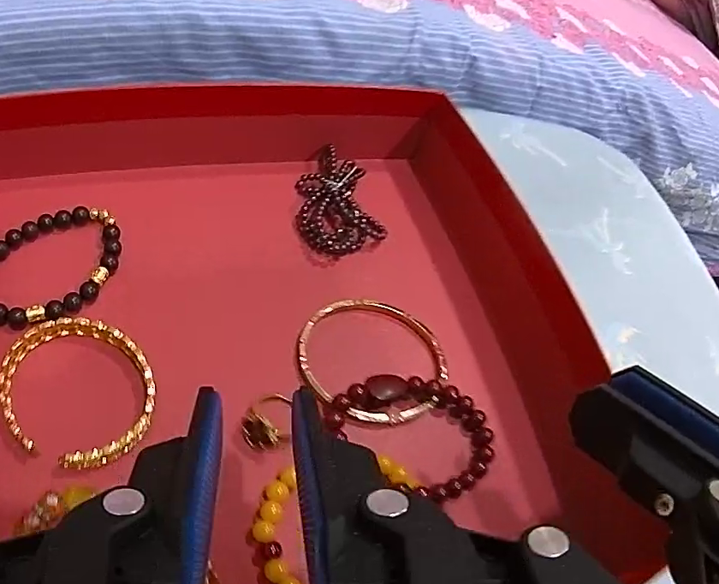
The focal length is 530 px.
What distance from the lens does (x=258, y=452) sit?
0.178 m

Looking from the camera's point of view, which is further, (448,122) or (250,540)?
(448,122)

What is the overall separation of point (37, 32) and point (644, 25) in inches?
30.34

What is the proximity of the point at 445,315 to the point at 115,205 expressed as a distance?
0.519 ft

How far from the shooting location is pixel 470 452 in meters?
0.202

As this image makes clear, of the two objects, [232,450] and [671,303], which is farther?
[671,303]

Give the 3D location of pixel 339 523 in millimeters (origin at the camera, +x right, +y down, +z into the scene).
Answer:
(-2, 36, 77)

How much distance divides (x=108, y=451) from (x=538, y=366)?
0.566 feet

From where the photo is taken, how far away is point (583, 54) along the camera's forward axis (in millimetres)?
421

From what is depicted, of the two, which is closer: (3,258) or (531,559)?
(531,559)

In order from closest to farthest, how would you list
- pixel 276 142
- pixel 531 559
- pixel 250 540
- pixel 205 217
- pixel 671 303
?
pixel 531 559, pixel 250 540, pixel 205 217, pixel 276 142, pixel 671 303

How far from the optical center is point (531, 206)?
0.303 metres

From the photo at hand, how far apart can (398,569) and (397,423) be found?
0.433ft

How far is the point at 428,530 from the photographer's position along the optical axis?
0.245 ft

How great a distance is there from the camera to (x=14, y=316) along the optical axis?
0.550ft

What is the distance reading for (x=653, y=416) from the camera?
111mm

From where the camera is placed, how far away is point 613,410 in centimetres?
11.9

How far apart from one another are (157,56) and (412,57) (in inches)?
6.73

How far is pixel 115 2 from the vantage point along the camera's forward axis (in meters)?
0.255

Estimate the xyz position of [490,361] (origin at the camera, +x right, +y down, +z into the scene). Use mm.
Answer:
(59, 31, 230)

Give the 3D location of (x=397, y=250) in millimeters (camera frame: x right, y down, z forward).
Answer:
(18, -20, 251)

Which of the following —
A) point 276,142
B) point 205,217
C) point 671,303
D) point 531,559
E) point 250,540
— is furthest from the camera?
point 671,303

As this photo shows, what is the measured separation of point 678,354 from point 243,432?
0.833ft
